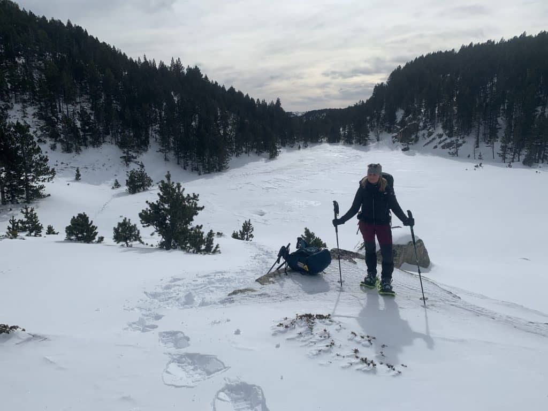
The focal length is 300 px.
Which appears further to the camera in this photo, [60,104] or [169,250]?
[60,104]

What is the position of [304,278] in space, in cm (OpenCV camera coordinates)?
(65, 155, 646)

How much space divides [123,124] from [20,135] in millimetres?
33720

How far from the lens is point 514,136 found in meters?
55.0

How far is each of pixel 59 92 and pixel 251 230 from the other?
4690 centimetres

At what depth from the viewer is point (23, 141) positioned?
20812 mm

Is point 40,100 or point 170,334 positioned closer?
point 170,334

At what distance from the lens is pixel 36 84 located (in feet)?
153

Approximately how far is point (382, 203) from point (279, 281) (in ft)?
8.49

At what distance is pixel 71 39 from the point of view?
62.3 metres

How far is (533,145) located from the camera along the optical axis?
165ft

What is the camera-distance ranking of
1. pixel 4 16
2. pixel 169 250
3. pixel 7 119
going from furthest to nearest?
pixel 4 16 > pixel 7 119 > pixel 169 250

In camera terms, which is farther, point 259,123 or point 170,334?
point 259,123

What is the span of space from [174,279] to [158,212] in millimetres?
6393

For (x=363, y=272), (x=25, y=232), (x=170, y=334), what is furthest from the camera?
(x=25, y=232)

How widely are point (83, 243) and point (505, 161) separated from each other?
6643 cm

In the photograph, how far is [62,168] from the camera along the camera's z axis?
3969 centimetres

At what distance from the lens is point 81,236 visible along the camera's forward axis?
12.5 m

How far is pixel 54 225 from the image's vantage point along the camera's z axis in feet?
67.8

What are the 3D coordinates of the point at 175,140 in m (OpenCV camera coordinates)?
(-16.81, -11.13, 52.16)

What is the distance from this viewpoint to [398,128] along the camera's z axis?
77.9m

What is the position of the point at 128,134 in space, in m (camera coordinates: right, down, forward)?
(-24.00, -11.76, 50.16)

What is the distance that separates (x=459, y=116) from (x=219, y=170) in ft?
172
